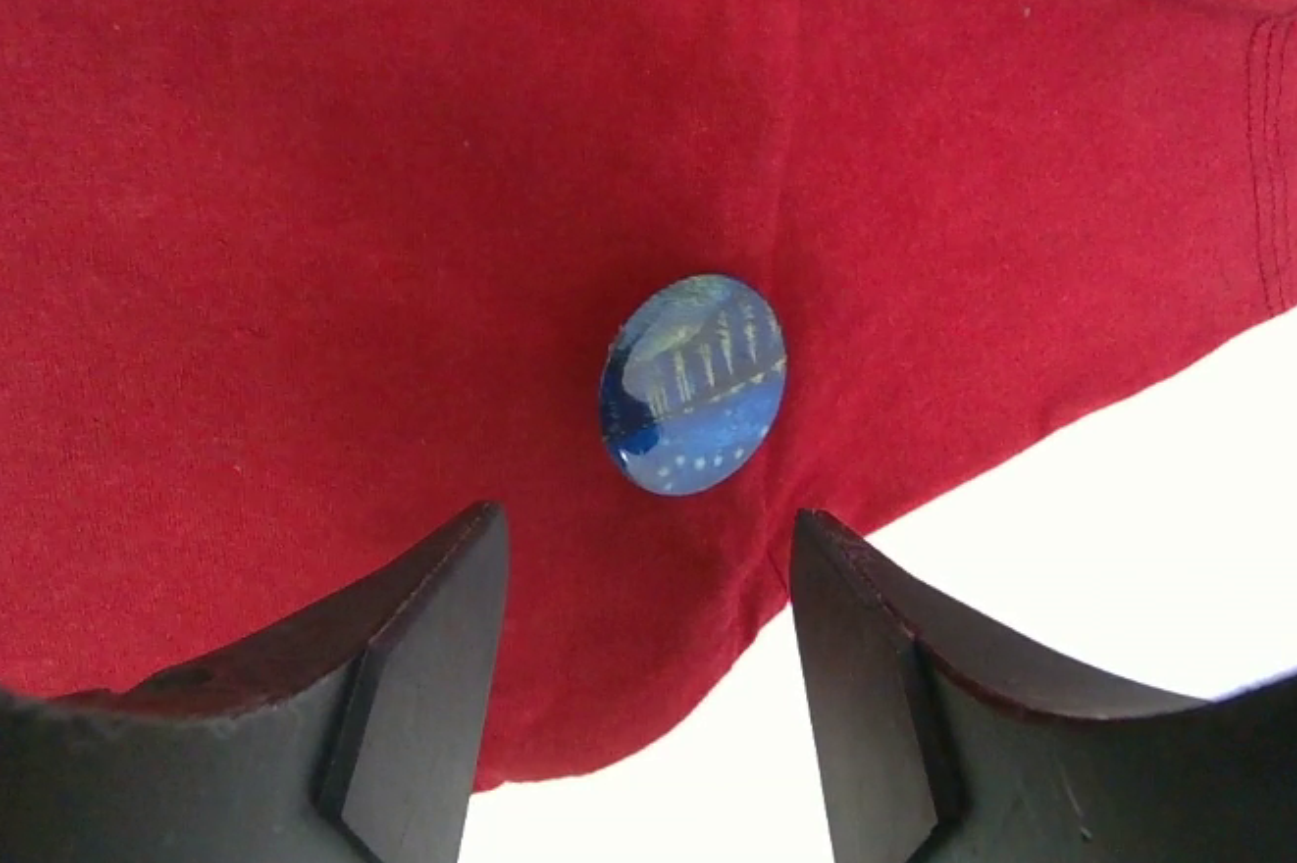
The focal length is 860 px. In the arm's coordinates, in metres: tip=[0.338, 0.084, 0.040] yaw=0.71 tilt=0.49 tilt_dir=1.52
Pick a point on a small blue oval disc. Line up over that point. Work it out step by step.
Small blue oval disc: at (695, 359)
Going straight down, the gripper lands at: (618, 471)
Error right in the image ≈ 0.016 m
Error up in the image ≈ 0.020 m
Image right, in the arm's axes = (cos(yaw), sin(yaw)) = (cos(0.71), sin(0.71)) = (0.758, 0.652)
Image up, in the arm's axes = (-sin(yaw), cos(yaw)) = (-0.652, 0.758)
Move = error right × image right + error up × image up = 0.016 × (0.758, 0.652) + 0.020 × (-0.652, 0.758) = (-0.001, 0.026) m
Goal = tip + move = (0.338, 0.084) + (-0.001, 0.026) = (0.337, 0.110) m
Distance to move = √((-0.001)² + 0.026²) = 0.026 m
Lined up to begin with (within 0.02 m)? 0.026 ≥ 0.02, so no
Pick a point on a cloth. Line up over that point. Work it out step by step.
Cloth: at (279, 193)
Going straight down, the gripper lands at: (618, 471)
Error right in the image ≈ -0.049 m
Error up in the image ≈ 0.055 m
Image right, in the arm's axes = (cos(yaw), sin(yaw)) = (cos(0.71), sin(0.71)) = (0.758, 0.652)
Image up, in the arm's axes = (-sin(yaw), cos(yaw)) = (-0.652, 0.758)
Move = error right × image right + error up × image up = -0.049 × (0.758, 0.652) + 0.055 × (-0.652, 0.758) = (-0.073, 0.010) m
Goal = tip + move = (0.338, 0.084) + (-0.073, 0.010) = (0.265, 0.094) m
Distance to move = √((-0.073)² + 0.010²) = 0.074 m
Lined up to begin with (within 0.02 m)? 0.074 ≥ 0.02, so no
